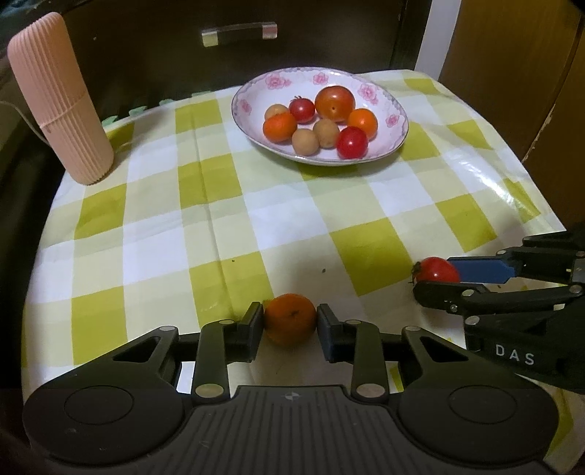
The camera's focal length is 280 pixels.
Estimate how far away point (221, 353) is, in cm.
8.3
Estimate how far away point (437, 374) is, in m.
0.06
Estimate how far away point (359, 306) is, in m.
0.19
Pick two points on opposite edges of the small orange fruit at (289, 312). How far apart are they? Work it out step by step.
Real size ≈ 3.1 cm
Edge pixels: (288, 293), (292, 346)
Size in the image = sqrt((292 - 288)^2 + (346 - 293)^2) = 53 px
